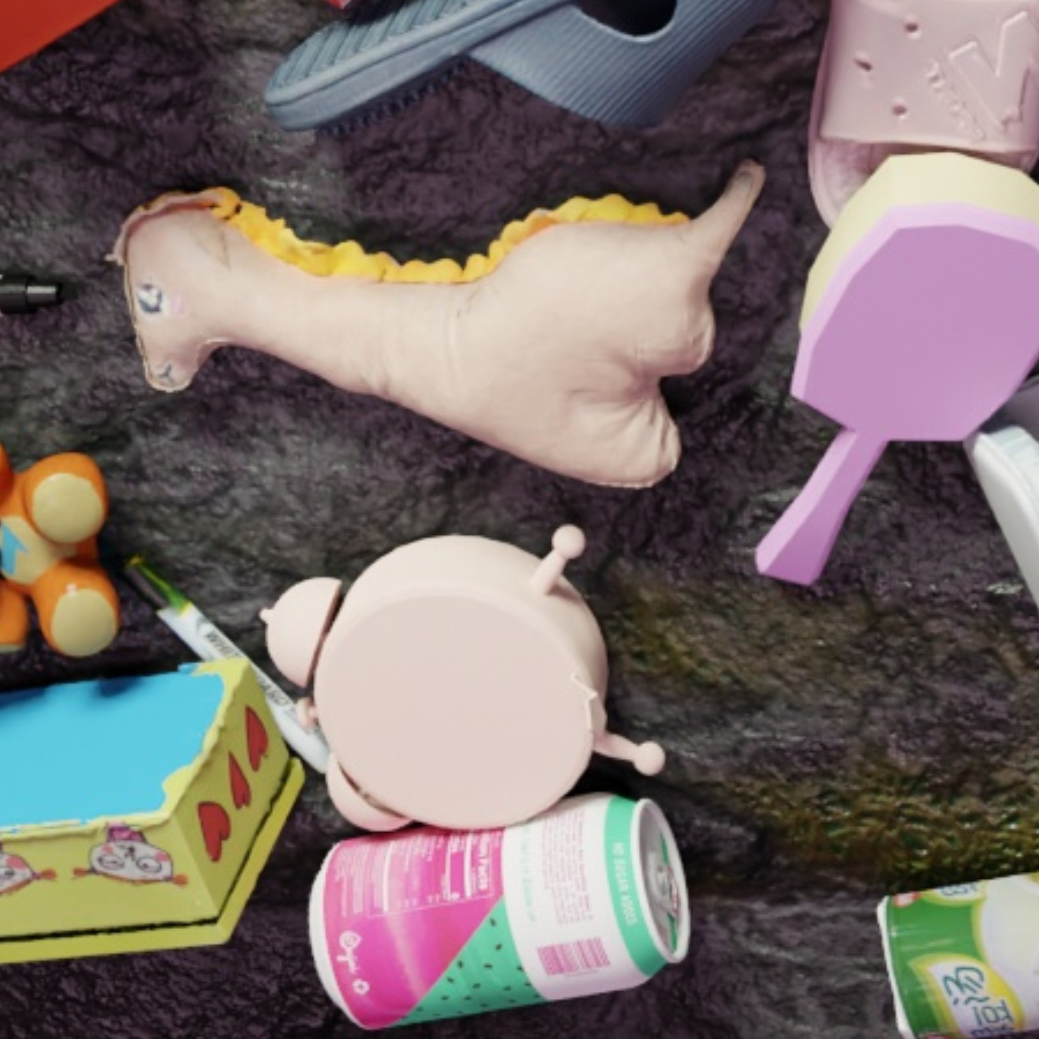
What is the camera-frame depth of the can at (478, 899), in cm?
100.1
